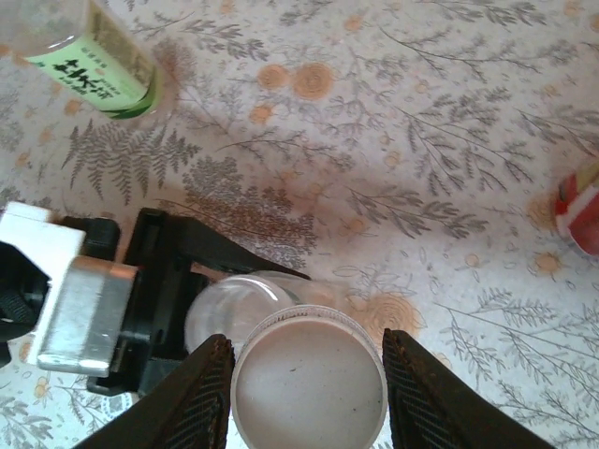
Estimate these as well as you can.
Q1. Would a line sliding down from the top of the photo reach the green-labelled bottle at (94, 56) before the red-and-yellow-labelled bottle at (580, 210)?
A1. yes

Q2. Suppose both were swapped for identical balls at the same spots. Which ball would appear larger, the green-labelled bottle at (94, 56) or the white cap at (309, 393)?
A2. the white cap

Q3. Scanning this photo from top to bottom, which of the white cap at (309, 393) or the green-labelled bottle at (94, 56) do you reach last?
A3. the white cap

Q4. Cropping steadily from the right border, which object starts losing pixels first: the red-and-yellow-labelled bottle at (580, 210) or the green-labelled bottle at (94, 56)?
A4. the red-and-yellow-labelled bottle

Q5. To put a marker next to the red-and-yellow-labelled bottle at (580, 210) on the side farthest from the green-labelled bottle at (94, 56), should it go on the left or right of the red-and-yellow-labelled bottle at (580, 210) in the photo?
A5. right

